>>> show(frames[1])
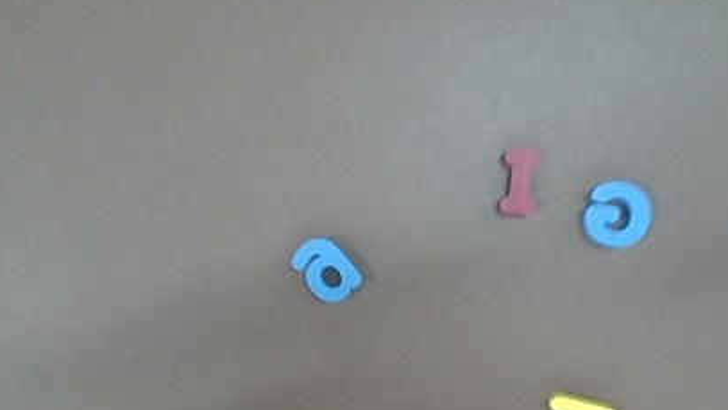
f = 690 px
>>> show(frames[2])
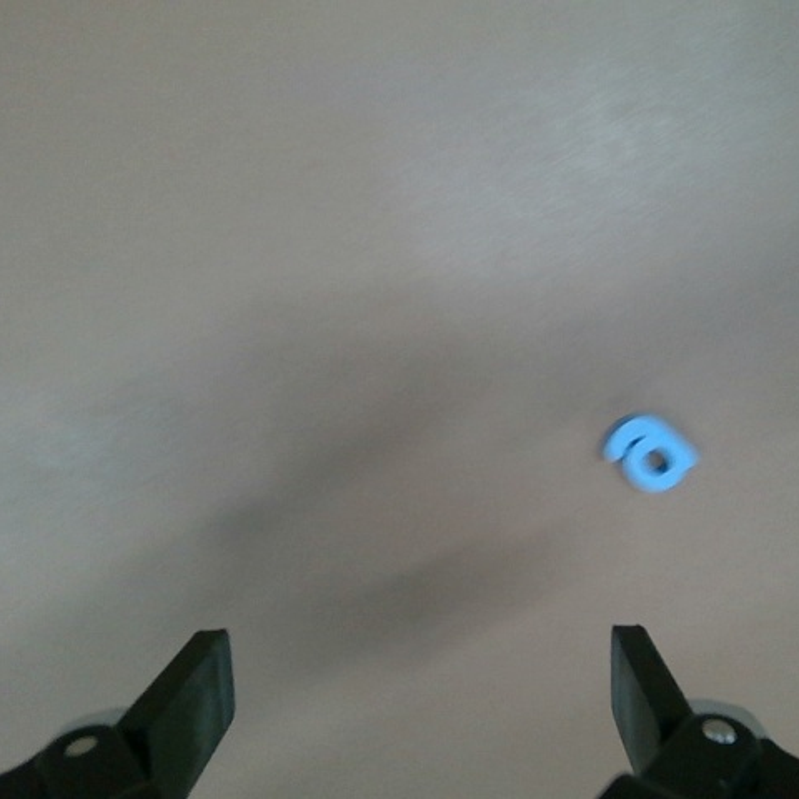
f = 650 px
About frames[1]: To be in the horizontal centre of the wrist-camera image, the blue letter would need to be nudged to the left.
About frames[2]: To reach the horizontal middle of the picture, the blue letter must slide left.
